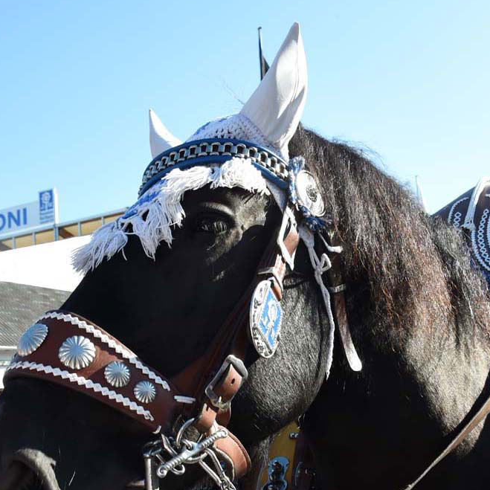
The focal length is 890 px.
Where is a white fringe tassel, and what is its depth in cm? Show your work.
Position in the image: (166, 210)
Edge pixels: (72, 262), (251, 163)
Size in pixels = sqrt((251 - 72)**2 + (262 - 163)**2) = 205 px
True size ~ 23.5 cm
Depth = focal length * true size / size in pixels = 890 * 23.5 / 205 = 102.0 cm
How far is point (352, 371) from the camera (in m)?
1.133
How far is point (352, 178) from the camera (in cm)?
115.5
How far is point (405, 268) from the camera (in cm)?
113.5
